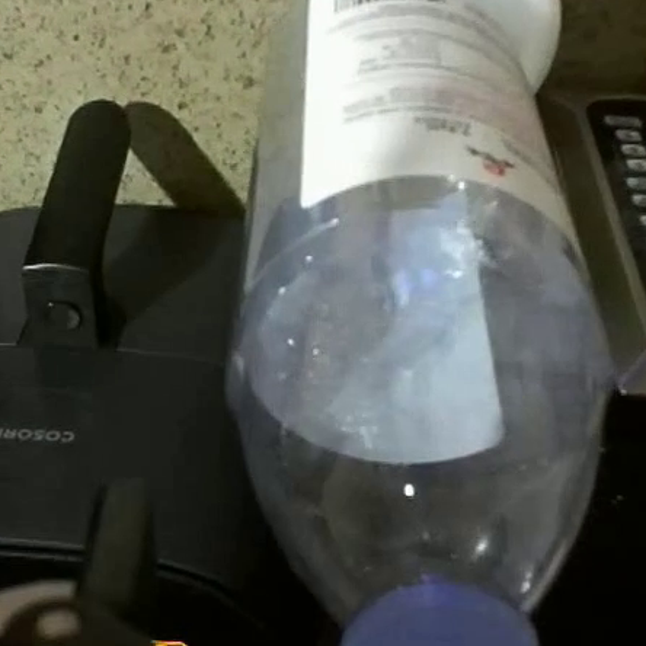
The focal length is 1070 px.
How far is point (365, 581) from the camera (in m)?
0.187
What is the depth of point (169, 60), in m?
0.591
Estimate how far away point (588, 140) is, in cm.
49.6
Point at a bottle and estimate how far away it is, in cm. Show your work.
Pixel: (421, 365)
Endpoints: (233, 350), (591, 300)
Size in pixels = √((591 - 233)² + (350 - 300)²) = 361 px
True size ≈ 7.2 cm
Distance from the camera = focal length · true size / size in pixels = 1070 · 7.2 / 361 = 21.3 cm
